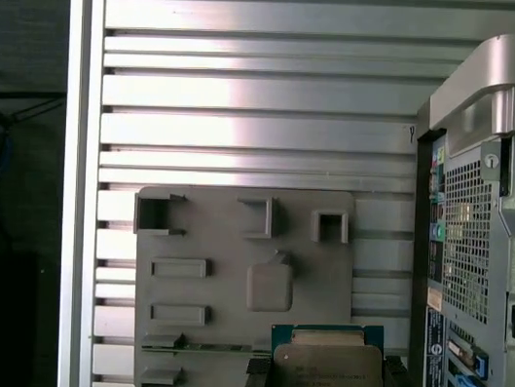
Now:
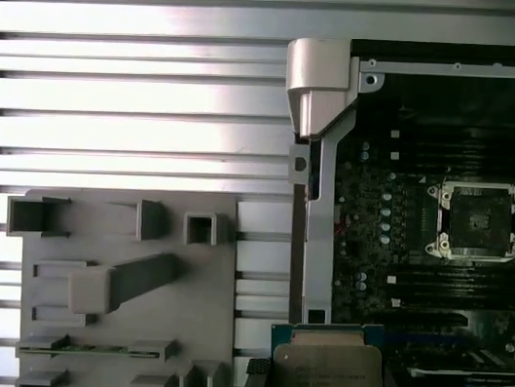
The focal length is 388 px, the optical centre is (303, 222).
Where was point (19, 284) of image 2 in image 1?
[133, 282]
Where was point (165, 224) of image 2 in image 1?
[284, 222]
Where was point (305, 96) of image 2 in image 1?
[501, 93]
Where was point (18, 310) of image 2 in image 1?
[132, 308]
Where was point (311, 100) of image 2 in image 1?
[513, 97]
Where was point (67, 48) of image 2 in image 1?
[181, 45]
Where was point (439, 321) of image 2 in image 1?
out of view
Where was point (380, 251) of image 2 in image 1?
hidden
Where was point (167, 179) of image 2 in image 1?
[283, 177]
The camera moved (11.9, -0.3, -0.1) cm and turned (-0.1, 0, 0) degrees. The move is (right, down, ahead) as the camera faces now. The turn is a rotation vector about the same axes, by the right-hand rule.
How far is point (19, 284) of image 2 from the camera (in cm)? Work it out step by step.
In image 1: (133, 282)
Lens distortion: small
With the camera's turn undone = (133, 282) rotated by (0.1, 0, 0) degrees = (133, 281)
Shift in x = 133 - 19 = 114 px
Pixels from centre = 133 - 303 = -170 px
Depth = (focal length × move right - pixels from centre × move ahead) / shift = (388 × 11.9 - (-170) × (-0.1)) / 114 = (4617.2 - 17) / 114 = 4600.2 / 114 = 40.4 cm
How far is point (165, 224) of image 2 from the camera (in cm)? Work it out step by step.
In image 1: (284, 222)
Lens distortion: small
With the camera's turn undone = (284, 222) rotated by (0.1, 0, 0) degrees = (284, 221)
Shift in x = 284 - 165 = 119 px
Pixels from centre = 284 - 303 = -19 px
Depth = (focal length × move right - pixels from centre × move ahead) / shift = (388 × 11.9 - (-19) × (-0.1)) / 119 = (4617.2 - 1.9) / 119 = 4615.3 / 119 = 38.8 cm
